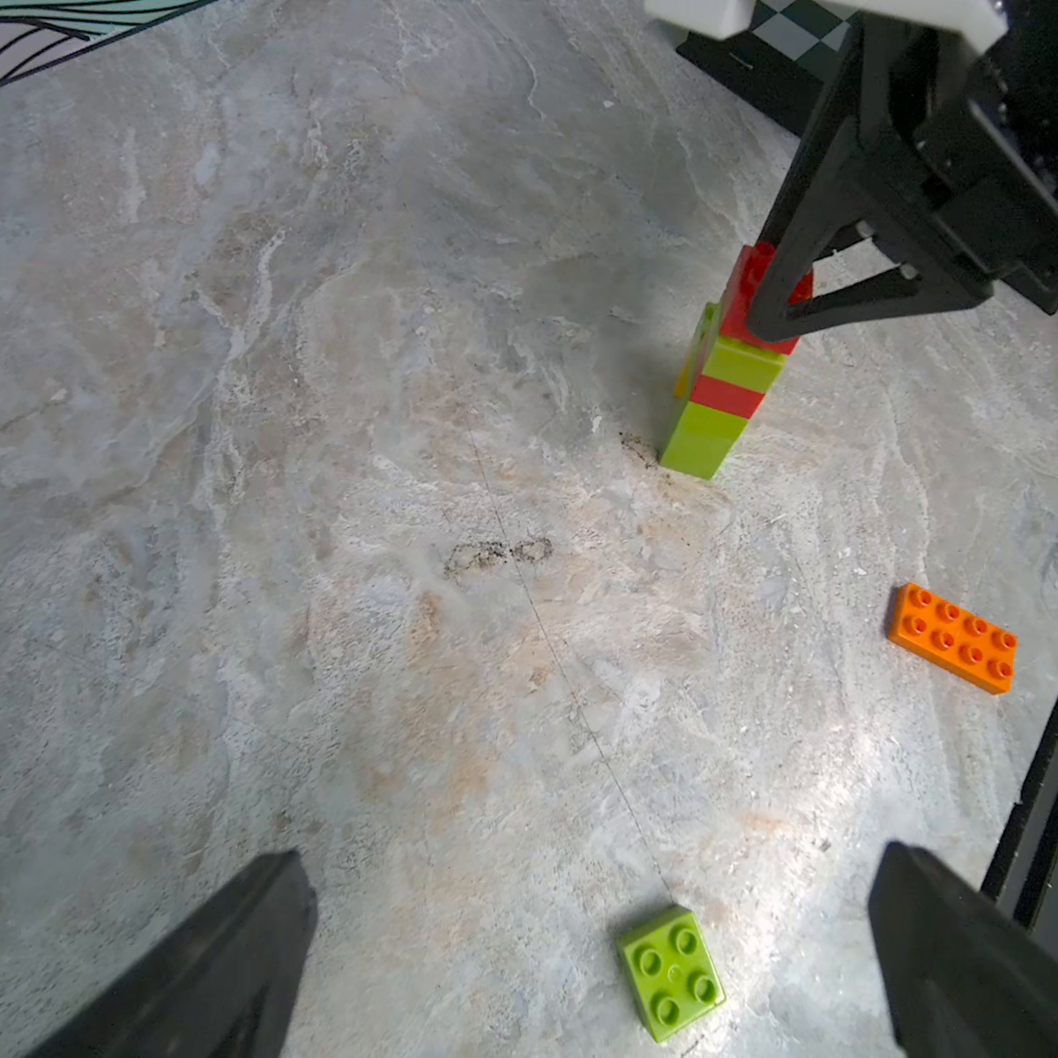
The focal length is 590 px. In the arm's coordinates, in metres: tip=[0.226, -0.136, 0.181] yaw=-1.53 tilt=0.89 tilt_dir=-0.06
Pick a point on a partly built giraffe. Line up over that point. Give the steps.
Partly built giraffe: at (715, 412)
Spot straight below the gripper: (538, 841)
Error right in the image ≈ 0.080 m
Error up in the image ≈ 0.180 m
Image right, in the arm's axes = (cos(yaw), sin(yaw)) = (cos(-1.53), sin(-1.53)) = (0.041, -0.999)
Image up, in the arm's axes = (-sin(yaw), cos(yaw)) = (0.999, 0.041)
Move = error right × image right + error up × image up = 0.080 × (0.041, -0.999) + 0.180 × (0.999, 0.041) = (0.183, -0.073) m
Target = tip + move = (0.226, -0.136) + (0.183, -0.073) = (0.409, -0.209) m
Length of the move = √(0.183² + (-0.073)²) = 0.197 m
Already lined up (within 0.02 m)? 0.197 ≥ 0.02, so no
